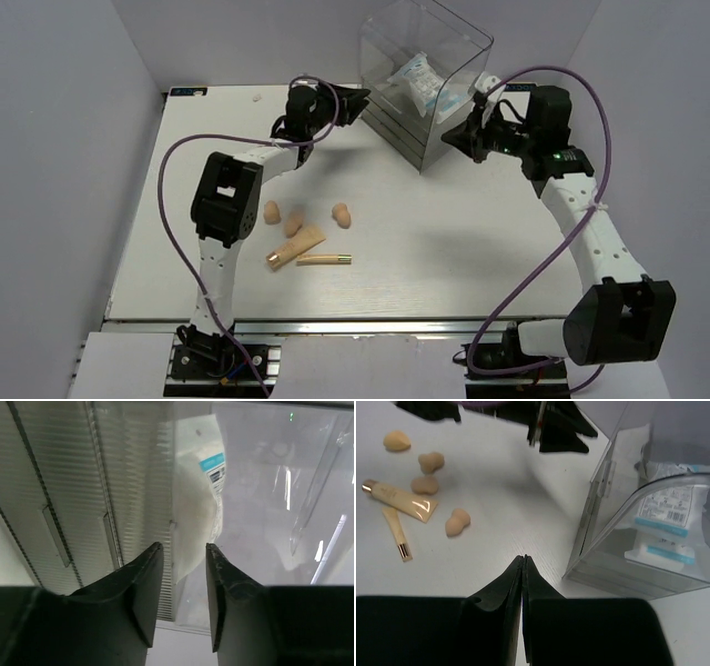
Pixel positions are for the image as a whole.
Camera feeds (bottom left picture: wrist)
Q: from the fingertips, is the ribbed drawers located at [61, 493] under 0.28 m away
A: yes
